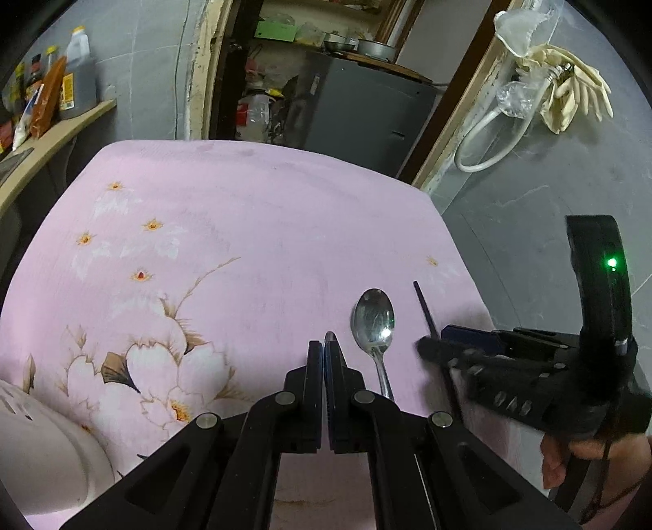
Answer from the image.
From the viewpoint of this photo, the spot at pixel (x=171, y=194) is 180mm away.
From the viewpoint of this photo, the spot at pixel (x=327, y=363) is 104mm away.
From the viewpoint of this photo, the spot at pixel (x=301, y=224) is 209mm away.
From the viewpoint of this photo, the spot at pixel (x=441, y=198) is 744mm away.
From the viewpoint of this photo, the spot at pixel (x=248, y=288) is 162mm away.
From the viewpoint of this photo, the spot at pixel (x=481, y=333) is 163mm away.
